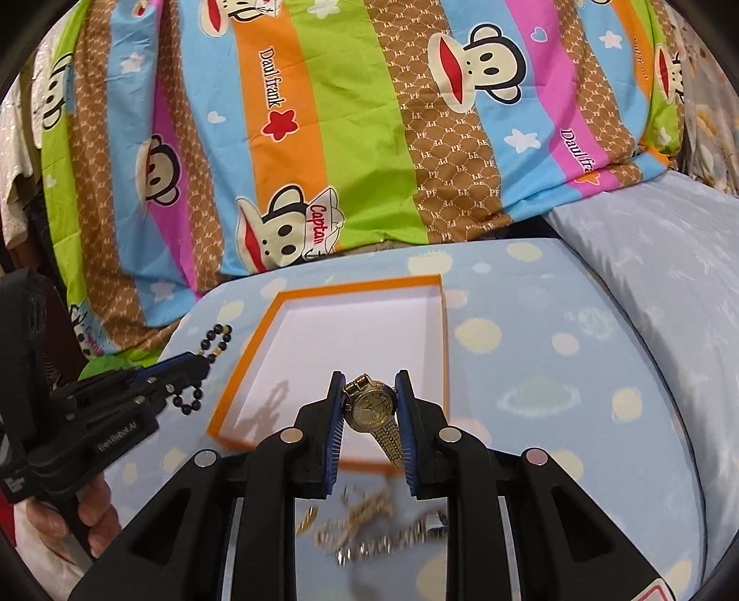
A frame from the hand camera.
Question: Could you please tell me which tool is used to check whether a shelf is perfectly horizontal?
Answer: A spirit level.

Question: What's the depth of the gold watch at (372, 407) in this frame?
Answer: 10.5 centimeters

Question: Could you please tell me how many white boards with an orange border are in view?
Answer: There is one white board with an orange border.

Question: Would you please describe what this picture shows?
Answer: A black gripper holds up a wristwatch over a pale blue spotted cloth with jewellery and a white tray-like board on it, while a hand holds another black gripper at the left and a bright cartoon fabric hangs behind.

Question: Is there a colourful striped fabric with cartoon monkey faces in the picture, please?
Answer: Yes, there is.

Question: closer one? the surface at (577, 310) / the surface at (231, 155)
Answer: the surface at (577, 310)

